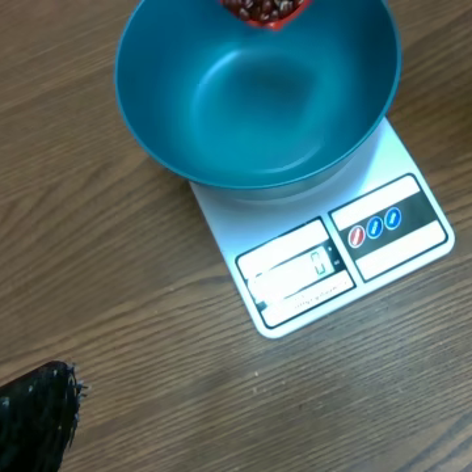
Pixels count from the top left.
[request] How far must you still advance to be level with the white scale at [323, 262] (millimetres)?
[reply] 186 mm
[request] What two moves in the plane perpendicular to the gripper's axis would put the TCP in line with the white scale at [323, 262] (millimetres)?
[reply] 27 mm right; 73 mm down
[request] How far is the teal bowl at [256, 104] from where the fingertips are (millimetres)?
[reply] 249 mm
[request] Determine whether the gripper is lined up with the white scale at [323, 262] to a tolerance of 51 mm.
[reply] Nope
